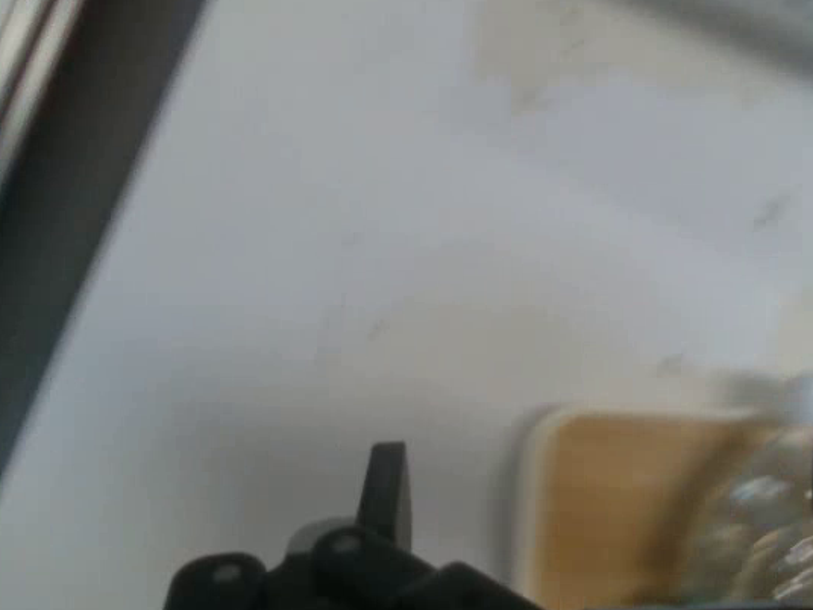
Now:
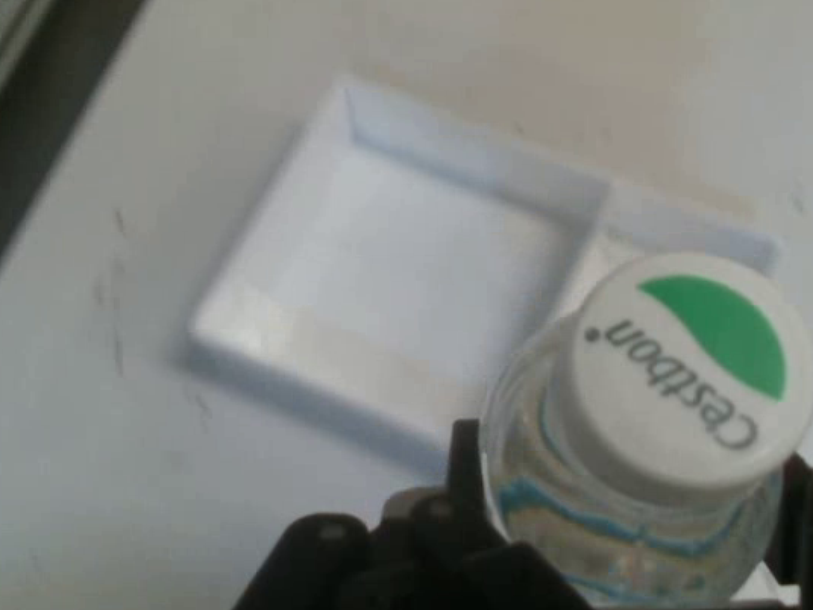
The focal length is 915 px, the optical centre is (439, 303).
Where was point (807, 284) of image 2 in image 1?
out of view
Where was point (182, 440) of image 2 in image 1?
[536, 92]
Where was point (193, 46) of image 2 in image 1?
out of view
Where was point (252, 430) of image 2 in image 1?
[635, 77]
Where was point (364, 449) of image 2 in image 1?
[810, 105]
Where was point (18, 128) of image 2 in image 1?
out of view
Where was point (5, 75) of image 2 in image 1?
out of view
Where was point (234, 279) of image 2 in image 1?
out of view
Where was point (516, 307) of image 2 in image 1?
out of view
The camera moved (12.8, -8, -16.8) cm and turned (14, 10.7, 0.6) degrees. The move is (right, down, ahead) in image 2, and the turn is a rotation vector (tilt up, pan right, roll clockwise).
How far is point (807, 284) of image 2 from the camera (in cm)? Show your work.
In image 1: out of view, so can't triangulate
Estimated depth ~ 63.9 cm
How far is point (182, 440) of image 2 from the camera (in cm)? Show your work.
In image 1: (536, 92)
Lens distortion: small
Without the rotation = (536, 92) rotated by (-14, -10.7, -0.6) degrees = (362, 320)
Disparity in x = 362 - 182 = 180 px
Pixels from centre = 362 - 439 = -77 px
Depth = (focal length * move right - pixels from centre * move ahead) / disparity = (915 * 12.8 - (-77) * (-16.8)) / 180 = (11712 - 1293.6) / 180 = 10418.4 / 180 = 57.9 cm
